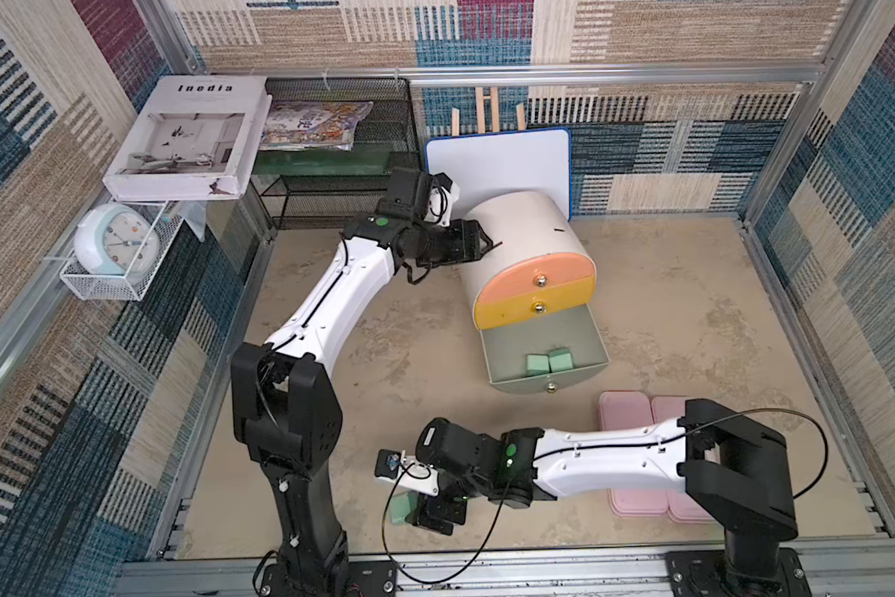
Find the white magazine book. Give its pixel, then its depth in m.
(194, 137), 0.764 m
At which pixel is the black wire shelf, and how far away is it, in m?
(332, 151), 0.831 m
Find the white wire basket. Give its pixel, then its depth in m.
(120, 247), 0.666 m
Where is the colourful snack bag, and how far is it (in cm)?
(319, 125), 85.3 cm
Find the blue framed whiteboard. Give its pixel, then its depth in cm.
(538, 161), 106.9 cm
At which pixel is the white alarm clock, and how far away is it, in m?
(111, 238), 0.658 m
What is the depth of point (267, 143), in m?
0.829
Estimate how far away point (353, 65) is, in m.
0.951
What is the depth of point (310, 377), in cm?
48.1
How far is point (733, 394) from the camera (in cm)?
94.5
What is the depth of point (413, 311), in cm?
107.1
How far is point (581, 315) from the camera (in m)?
0.946
